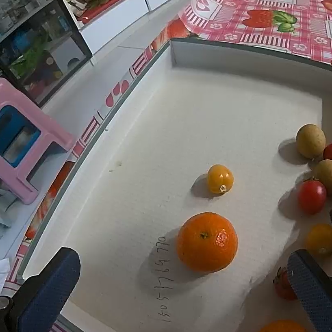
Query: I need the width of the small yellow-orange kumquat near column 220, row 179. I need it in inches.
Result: The small yellow-orange kumquat near column 220, row 179: about 0.8in.
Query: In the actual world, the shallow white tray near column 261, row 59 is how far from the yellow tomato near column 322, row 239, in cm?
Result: The distance is about 18.8cm.
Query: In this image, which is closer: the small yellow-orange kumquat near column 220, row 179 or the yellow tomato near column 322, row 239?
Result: Looks like the yellow tomato.
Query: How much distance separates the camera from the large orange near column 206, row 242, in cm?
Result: That's 14.5cm.
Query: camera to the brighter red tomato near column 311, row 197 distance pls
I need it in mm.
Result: Depth: 160mm.
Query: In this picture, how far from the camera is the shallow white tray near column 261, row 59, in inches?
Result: The depth is 9.2in.
